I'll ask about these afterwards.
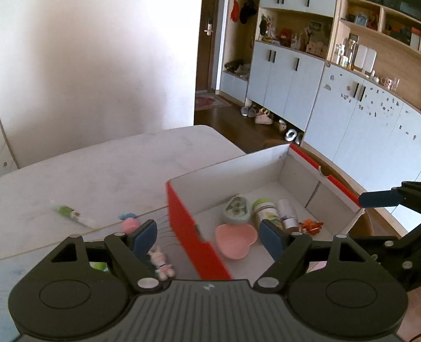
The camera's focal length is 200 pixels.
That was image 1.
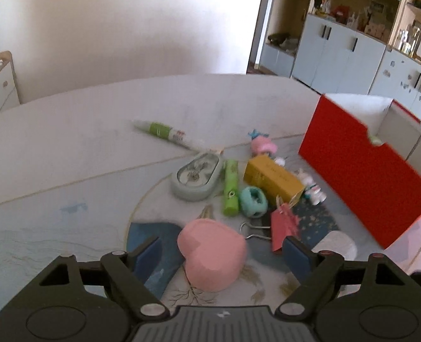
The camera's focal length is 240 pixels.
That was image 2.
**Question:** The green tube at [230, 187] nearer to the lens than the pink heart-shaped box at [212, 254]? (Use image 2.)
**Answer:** No

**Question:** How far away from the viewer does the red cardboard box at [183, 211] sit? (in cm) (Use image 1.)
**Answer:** 25.3 centimeters

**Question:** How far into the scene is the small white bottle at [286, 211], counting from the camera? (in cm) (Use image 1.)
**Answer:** 34.7 centimeters

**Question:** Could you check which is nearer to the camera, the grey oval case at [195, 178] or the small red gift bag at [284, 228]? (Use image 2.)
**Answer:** The small red gift bag

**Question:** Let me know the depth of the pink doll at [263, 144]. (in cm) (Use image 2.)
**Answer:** 31.2 centimeters

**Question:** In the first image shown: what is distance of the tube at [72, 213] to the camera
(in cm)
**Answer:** 31.9 centimeters

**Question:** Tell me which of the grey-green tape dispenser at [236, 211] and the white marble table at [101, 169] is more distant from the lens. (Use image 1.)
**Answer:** The white marble table

